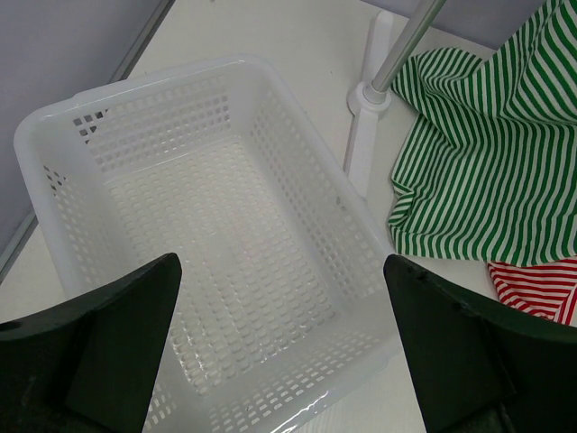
**distance from camera to the surface at column 111, row 357?**
About 0.091 m.

**Depth to the surface at column 162, row 164, please.**
0.434 m.

**Out of the surface at column 455, row 102 and the surface at column 119, row 120, which one is the farther away?**
That would be the surface at column 455, row 102.

